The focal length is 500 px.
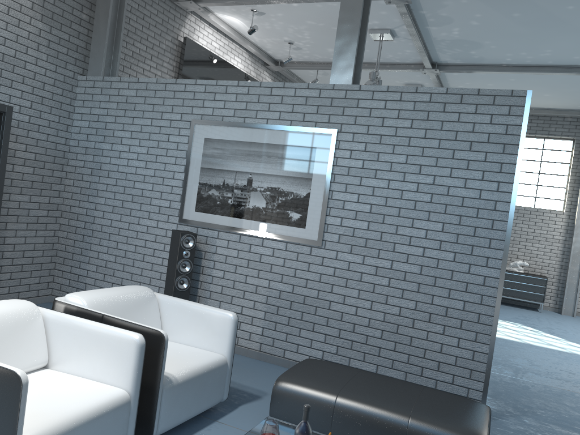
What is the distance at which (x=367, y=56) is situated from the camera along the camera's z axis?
8.28 m

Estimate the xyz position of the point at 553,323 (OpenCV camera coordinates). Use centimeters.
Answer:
(456, 182, 868)

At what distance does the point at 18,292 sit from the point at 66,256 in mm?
583

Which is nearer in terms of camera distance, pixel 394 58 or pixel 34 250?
pixel 34 250

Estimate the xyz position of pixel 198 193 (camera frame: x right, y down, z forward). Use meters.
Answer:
(-0.88, -0.23, 4.81)

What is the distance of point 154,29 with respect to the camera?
6.47 meters

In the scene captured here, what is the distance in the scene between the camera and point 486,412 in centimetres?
305

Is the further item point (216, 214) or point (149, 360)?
point (216, 214)

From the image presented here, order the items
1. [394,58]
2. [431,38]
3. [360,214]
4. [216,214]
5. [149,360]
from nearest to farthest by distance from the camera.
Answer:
1. [149,360]
2. [360,214]
3. [216,214]
4. [431,38]
5. [394,58]

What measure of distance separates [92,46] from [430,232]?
4.08 meters

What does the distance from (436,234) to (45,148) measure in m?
4.00

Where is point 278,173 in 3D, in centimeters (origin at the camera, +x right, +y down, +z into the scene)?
(-10, -39, 448)

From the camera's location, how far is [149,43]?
642 cm

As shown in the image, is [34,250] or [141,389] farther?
[34,250]

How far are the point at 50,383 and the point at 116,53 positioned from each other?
4.12m

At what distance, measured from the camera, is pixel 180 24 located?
693cm

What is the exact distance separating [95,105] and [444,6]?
4.17 metres

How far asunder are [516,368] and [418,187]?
2735 millimetres

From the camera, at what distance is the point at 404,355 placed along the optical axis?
4.02 metres

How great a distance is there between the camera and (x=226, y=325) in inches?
131

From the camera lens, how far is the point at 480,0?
5.68 m

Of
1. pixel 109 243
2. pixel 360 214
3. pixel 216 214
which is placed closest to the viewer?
pixel 360 214

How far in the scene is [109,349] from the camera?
261 centimetres
